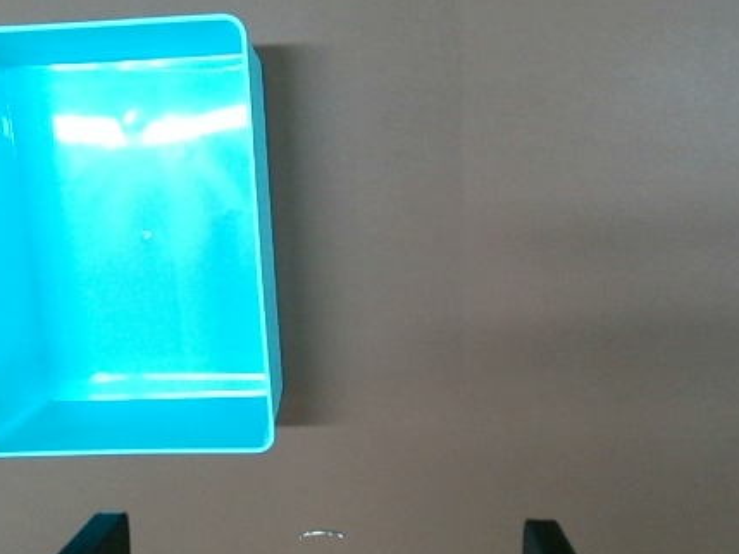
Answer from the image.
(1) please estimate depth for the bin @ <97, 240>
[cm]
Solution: about 59.5 centimetres
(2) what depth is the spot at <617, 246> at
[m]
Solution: about 0.581 metres
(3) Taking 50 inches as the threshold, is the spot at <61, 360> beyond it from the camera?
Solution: no
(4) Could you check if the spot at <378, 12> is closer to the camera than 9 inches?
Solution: no
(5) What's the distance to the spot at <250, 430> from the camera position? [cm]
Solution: about 54.4 centimetres
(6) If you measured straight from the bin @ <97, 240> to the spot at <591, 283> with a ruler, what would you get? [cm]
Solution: about 44.0 centimetres
